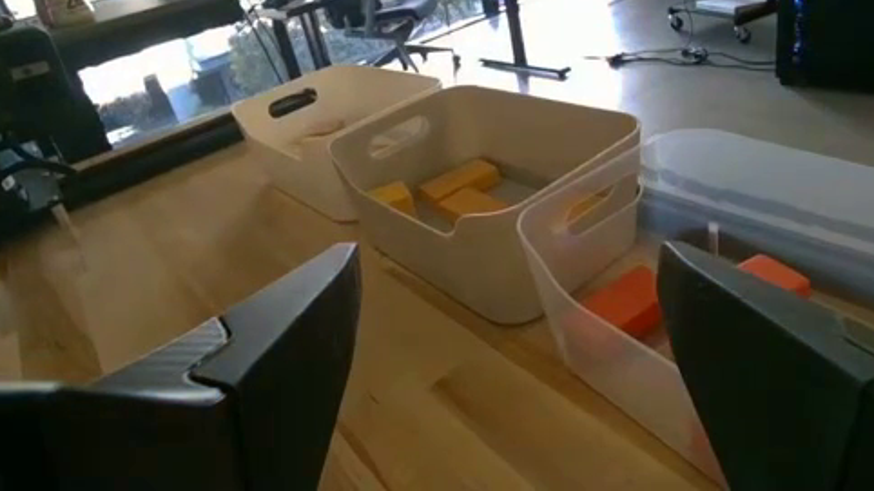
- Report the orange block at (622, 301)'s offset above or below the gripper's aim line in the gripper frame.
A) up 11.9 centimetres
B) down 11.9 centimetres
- B)
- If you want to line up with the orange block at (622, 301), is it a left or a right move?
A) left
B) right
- B)
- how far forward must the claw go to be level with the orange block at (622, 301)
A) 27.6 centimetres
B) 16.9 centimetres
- B)
